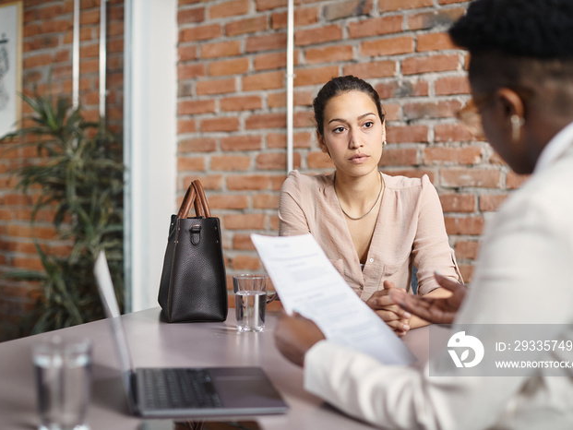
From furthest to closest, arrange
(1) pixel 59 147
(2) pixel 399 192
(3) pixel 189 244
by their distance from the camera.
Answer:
1. (1) pixel 59 147
2. (2) pixel 399 192
3. (3) pixel 189 244

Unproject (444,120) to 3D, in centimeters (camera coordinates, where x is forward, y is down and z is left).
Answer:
(228, -39, -65)

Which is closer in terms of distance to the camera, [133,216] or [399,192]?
[399,192]

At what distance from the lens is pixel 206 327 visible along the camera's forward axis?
1.30 metres

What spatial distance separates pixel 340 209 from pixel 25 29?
164cm

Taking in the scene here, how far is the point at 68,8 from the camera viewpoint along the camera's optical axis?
8.68 ft

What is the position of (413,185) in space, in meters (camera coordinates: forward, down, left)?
(1.91, -0.10, -0.44)

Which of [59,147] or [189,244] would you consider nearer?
[189,244]

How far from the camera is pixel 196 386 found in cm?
84

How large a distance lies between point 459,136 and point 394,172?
0.30 metres

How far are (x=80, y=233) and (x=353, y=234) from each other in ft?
4.74

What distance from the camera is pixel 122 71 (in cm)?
286

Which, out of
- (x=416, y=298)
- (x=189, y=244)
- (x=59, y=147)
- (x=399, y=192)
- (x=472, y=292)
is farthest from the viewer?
(x=59, y=147)

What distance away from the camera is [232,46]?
2739 millimetres

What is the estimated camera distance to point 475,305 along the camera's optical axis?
65cm

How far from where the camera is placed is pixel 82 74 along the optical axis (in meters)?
2.71

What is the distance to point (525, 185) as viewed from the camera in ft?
2.14

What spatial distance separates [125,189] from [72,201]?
334mm

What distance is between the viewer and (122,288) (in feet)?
9.35

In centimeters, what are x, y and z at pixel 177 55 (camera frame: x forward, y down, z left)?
(293, -85, 58)

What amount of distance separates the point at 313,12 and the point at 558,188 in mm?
2111

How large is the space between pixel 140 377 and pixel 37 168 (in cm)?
189

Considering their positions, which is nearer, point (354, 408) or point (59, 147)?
point (354, 408)
